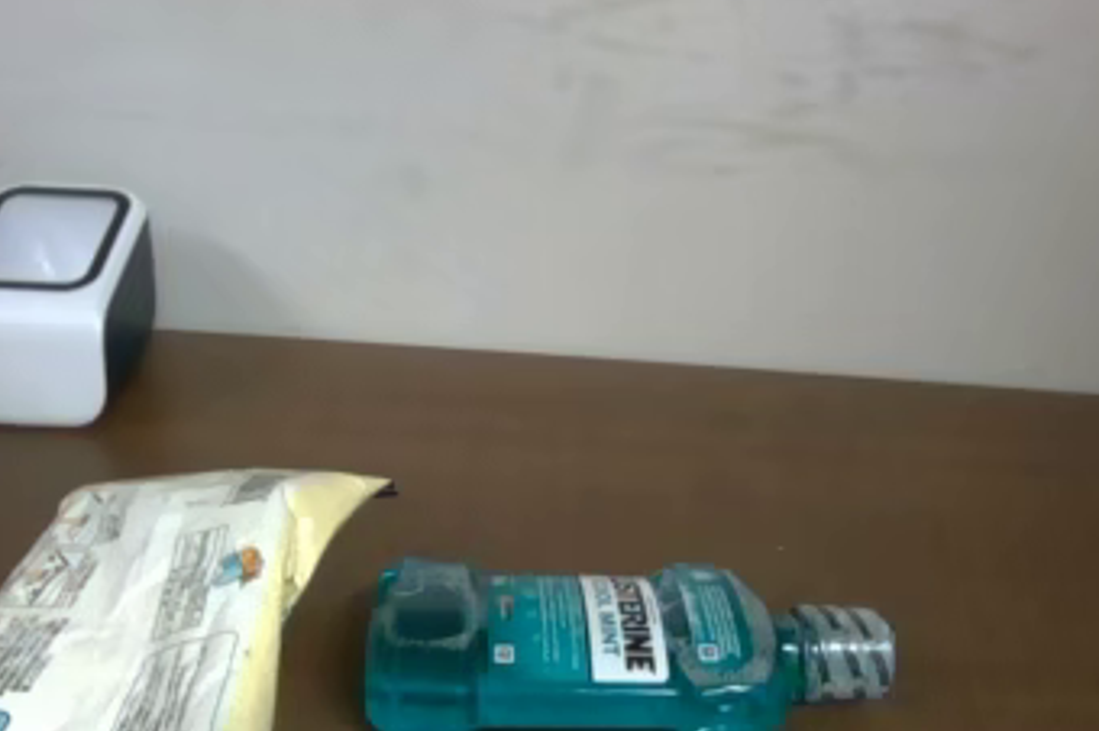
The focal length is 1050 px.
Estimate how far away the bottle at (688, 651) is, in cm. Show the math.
True size ≈ 17.5 cm
Opposite edges: (366, 651), (893, 651)
Size in the image = 893 - 366 = 527 px
Depth = focal length × true size / size in the image = 1050 × 17.5 / 527 = 34.9 cm
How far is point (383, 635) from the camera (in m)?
0.332
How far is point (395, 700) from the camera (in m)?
0.329
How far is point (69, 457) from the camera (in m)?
0.496
